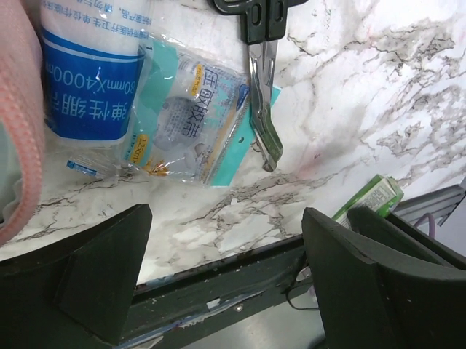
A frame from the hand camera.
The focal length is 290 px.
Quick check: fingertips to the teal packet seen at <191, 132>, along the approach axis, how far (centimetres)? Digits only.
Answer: 3.7
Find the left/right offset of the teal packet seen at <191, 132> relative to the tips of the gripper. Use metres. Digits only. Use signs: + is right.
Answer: -0.017
